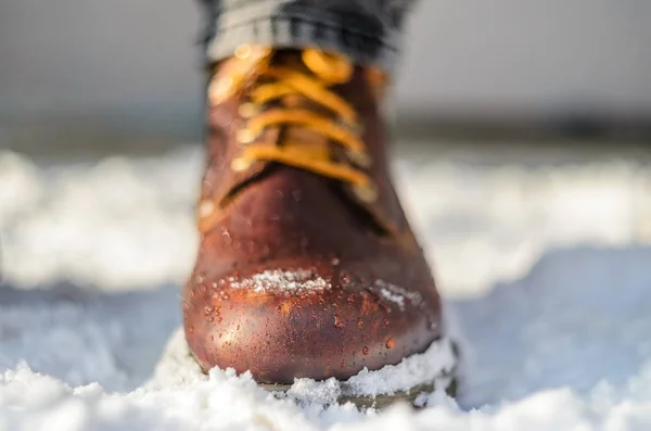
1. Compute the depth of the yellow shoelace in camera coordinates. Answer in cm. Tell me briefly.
Somewhere near 47 cm.
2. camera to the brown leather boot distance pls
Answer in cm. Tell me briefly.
Estimated at 46 cm.
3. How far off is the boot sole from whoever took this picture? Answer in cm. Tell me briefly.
43 cm from the camera.
